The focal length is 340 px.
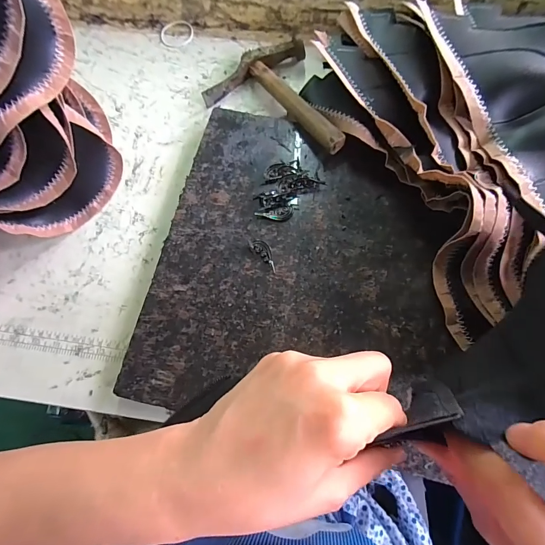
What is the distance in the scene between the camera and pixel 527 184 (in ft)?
0.999

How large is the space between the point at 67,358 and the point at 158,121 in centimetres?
32.0

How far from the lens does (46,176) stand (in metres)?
0.397

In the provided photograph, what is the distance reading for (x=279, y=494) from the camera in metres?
0.147

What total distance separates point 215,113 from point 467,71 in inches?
11.25

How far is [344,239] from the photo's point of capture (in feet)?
1.238

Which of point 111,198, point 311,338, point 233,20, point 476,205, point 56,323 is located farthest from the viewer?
point 233,20

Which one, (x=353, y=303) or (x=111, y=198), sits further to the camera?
(x=111, y=198)

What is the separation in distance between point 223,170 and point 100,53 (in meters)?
0.286

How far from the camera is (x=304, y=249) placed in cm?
37.7

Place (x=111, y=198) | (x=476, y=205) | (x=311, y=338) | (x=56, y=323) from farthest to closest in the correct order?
(x=111, y=198) > (x=56, y=323) > (x=311, y=338) > (x=476, y=205)

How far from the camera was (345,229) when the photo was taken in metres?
0.381

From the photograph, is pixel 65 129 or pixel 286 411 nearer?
pixel 286 411

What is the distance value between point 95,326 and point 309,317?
243 millimetres

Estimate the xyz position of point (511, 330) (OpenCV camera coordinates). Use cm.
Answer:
(16.3, 3.9, 22.2)

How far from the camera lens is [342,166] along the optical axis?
0.402 metres

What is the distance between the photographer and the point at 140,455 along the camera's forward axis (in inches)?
6.63

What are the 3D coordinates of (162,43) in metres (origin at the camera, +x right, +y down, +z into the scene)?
(-0.158, -0.329, 0.503)

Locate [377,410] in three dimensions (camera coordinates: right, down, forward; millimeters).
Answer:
(51, 66, 158)

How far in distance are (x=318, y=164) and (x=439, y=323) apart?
22.4cm

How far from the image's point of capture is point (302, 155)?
16.06 inches

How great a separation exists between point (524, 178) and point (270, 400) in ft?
1.028

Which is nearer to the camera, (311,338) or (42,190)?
(311,338)
